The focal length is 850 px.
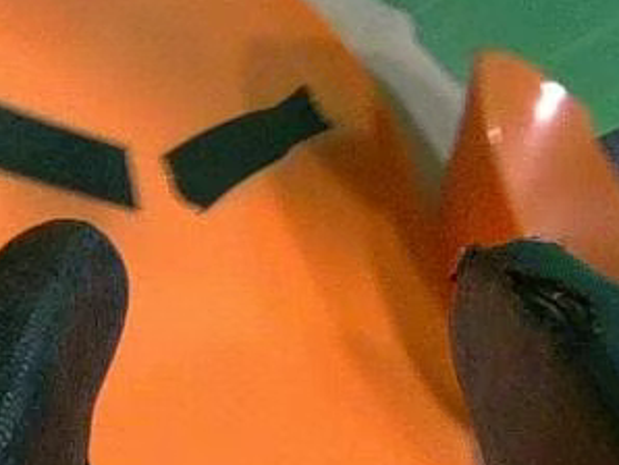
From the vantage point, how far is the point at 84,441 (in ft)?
0.27

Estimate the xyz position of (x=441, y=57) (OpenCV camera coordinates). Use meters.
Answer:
(0.074, -0.100, 0.489)

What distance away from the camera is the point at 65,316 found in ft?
0.26

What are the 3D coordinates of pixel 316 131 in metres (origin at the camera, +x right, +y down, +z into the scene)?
(0.002, -0.033, 0.274)

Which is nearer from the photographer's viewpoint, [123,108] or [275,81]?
[123,108]

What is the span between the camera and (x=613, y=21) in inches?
19.17

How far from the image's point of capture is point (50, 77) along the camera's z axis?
0.595 ft

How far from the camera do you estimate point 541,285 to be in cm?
8.4

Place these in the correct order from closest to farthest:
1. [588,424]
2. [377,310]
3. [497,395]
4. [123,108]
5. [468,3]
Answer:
[588,424]
[497,395]
[123,108]
[377,310]
[468,3]

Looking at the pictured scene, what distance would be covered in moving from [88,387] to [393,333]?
0.17 metres

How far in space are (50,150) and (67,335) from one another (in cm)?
10.4

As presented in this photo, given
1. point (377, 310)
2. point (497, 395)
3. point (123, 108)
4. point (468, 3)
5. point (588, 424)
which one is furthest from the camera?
point (468, 3)

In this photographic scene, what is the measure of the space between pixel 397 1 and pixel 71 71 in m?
0.30

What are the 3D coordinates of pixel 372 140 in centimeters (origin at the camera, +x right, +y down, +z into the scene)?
(2.2, -3.3, 30.3)

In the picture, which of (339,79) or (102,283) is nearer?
(102,283)

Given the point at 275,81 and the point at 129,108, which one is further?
the point at 275,81

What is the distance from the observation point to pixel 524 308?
0.08 metres

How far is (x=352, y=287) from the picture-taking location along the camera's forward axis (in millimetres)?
248

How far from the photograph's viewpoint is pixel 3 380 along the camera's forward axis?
0.07 m

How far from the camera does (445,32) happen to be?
47.7 centimetres

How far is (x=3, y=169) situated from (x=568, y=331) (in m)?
0.12

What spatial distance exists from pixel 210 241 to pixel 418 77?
26.3 cm
